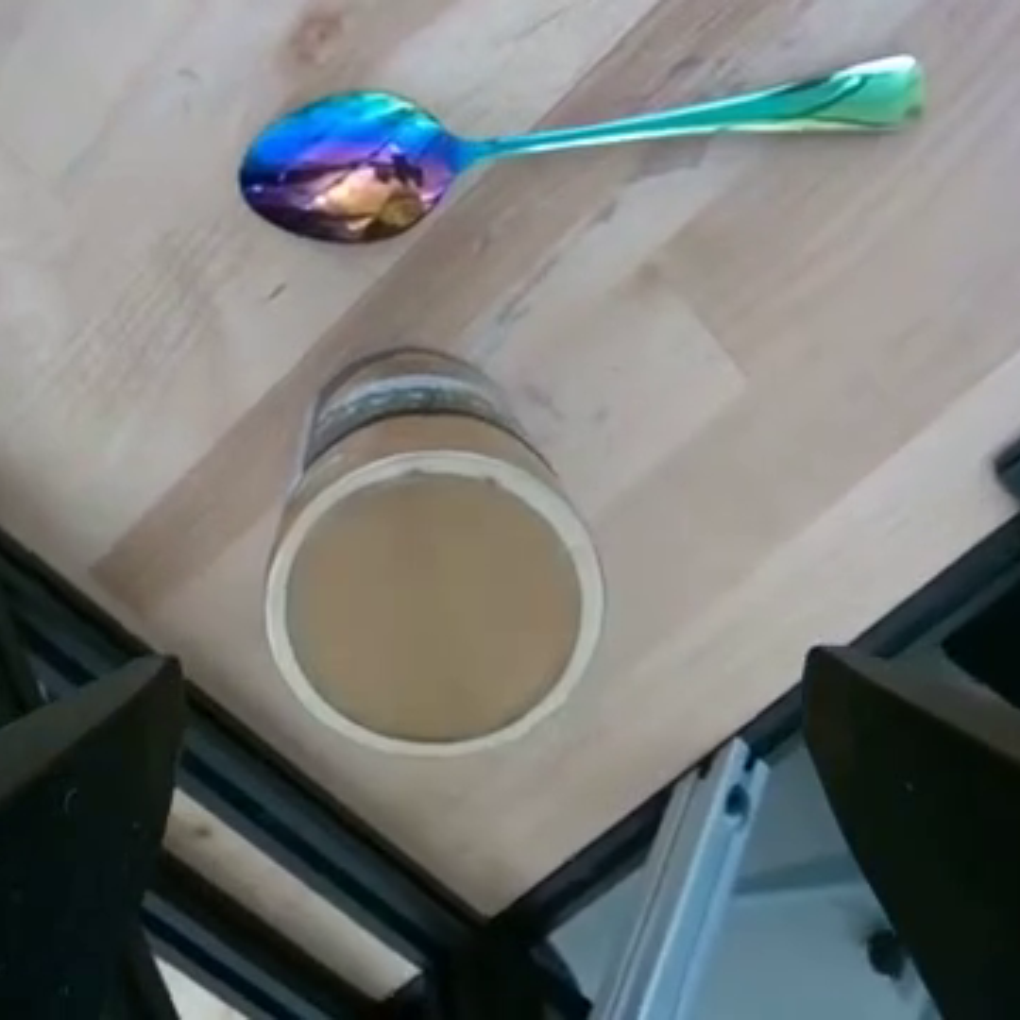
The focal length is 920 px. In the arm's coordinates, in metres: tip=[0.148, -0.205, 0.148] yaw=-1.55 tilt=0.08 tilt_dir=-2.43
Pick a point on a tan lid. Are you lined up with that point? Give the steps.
Tan lid: pixel (429, 579)
Where the gripper would land: (450, 526)
Offset right in the picture ≈ -0.003 m
Offset up in the picture ≈ -0.010 m
Picture right, in the arm's axes = (cos(yaw), sin(yaw)) = (cos(-1.55), sin(-1.55)) = (0.021, -1.000)
Picture up, in the arm's axes = (-sin(yaw), cos(yaw)) = (1.000, 0.021)
Move = offset right · picture right + offset up · picture up = -0.003 · (0.021, -1.000) + (-0.010) · (1.000, 0.021) = (-0.010, 0.003) m
Goal = tip + move = (0.148, -0.205) + (-0.010, 0.003) = (0.138, -0.202) m
Distance to move = √((-0.010)² + 0.003²) = 0.010 m
Lined up (within 0.02 m)? 0.010 < 0.02, so yes
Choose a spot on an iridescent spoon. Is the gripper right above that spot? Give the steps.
Iridescent spoon: pixel (565, 137)
Where the gripper would land: (450, 526)
Offset right in the picture ≈ 0.037 m
Offset up in the picture ≈ 0.058 m
Picture right, in the arm's axes = (cos(yaw), sin(yaw)) = (cos(-1.55), sin(-1.55)) = (0.021, -1.000)
Picture up, in the arm's axes = (-sin(yaw), cos(yaw)) = (1.000, 0.021)
Move = offset right · picture right + offset up · picture up = 0.037 · (0.021, -1.000) + 0.058 · (1.000, 0.021) = (0.059, -0.036) m
Goal = tip + move = (0.148, -0.205) + (0.059, -0.036) = (0.207, -0.241) m
Distance to move = √(0.059² + (-0.036)²) = 0.069 m
Lined up (within 0.02 m)? 0.069 ≥ 0.02, so no
